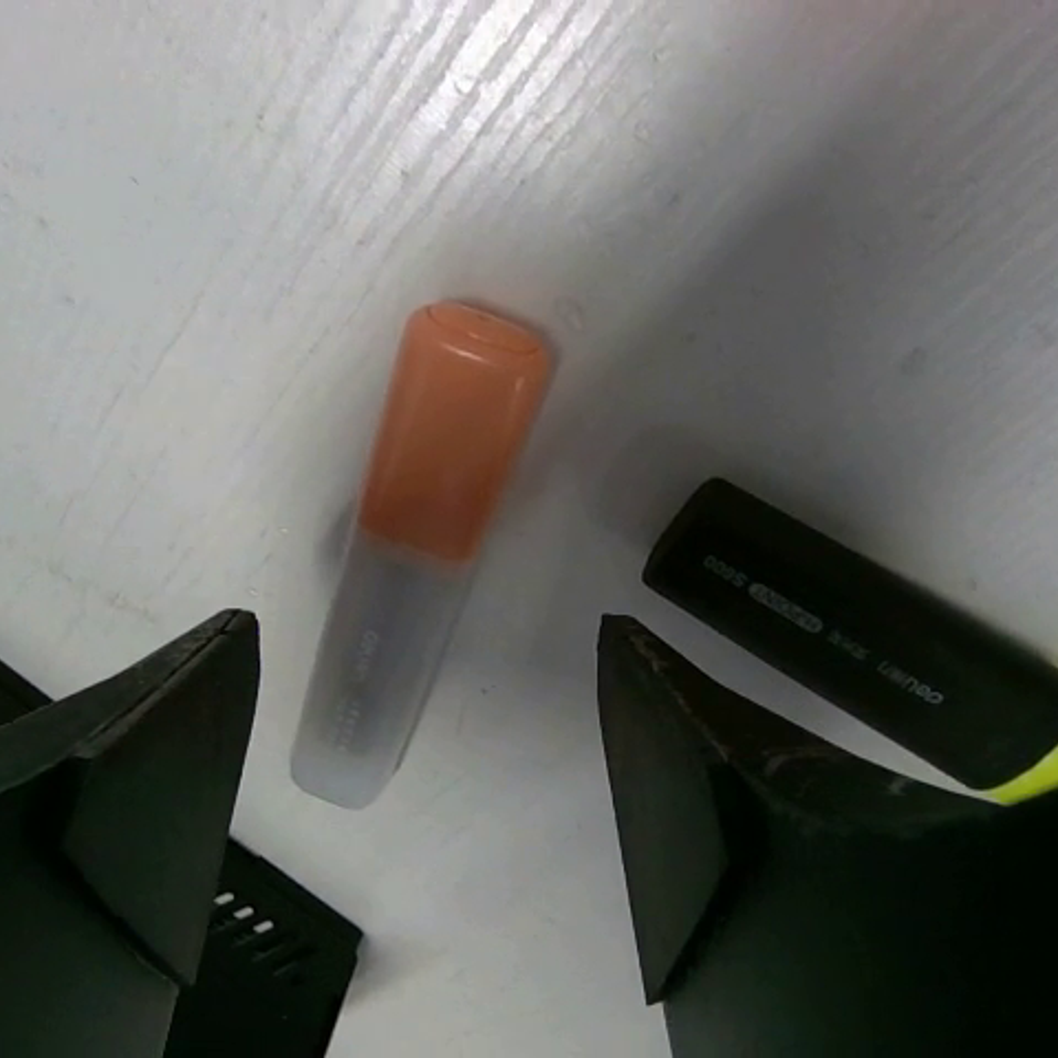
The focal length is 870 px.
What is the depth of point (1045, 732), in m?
0.15
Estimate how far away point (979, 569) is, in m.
0.15
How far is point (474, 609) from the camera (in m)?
0.18
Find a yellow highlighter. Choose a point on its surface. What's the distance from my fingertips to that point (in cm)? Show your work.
Where the fingertips would meet: pixel (424, 634), depth ≈ 14.9 cm
Yellow highlighter: pixel (880, 649), depth ≈ 14.7 cm
Forward = object depth - fingertip depth = 14.7 - 14.9 = -0.2 cm
Right of the fingertips ≈ 7.8 cm
Down from the fingertips ≈ 0.2 cm
Straight-line distance = sqrt(forward^2 + right^2 + down^2) = sqrt((-0.2)^2 + 7.8^2 + 0.2^2) = 7.8 cm
